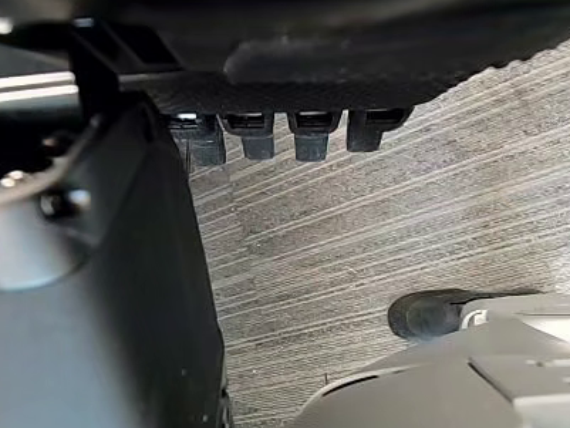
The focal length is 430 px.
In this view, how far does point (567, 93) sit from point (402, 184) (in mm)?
228

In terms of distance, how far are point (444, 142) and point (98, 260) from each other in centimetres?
62.7

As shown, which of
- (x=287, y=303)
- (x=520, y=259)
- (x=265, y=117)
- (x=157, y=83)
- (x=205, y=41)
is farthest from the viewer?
(x=287, y=303)

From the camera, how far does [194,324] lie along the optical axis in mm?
70

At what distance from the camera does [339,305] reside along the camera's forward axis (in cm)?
65.9

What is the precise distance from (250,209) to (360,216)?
193 millimetres

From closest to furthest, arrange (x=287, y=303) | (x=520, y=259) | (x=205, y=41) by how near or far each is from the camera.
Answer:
1. (x=205, y=41)
2. (x=520, y=259)
3. (x=287, y=303)

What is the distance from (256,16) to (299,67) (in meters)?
0.013

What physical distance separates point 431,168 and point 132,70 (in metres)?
0.597

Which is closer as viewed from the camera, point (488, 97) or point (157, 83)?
point (157, 83)

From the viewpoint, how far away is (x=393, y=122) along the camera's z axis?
115mm

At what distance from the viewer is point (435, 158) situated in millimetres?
618

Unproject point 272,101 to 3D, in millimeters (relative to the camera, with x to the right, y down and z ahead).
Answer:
(-3, -23, 91)

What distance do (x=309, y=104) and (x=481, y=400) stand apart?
0.066 m

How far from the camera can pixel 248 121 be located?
12.5 centimetres

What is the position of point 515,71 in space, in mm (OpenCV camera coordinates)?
(304, -187, 586)

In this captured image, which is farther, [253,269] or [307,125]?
[253,269]

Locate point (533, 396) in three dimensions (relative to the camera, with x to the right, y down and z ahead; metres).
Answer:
(0.041, 0.030, 0.070)

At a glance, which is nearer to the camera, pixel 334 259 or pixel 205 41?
pixel 205 41

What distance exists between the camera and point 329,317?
2.180ft

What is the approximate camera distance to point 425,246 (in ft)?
2.011

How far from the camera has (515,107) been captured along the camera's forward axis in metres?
0.582

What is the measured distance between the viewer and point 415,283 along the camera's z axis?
61.4 centimetres
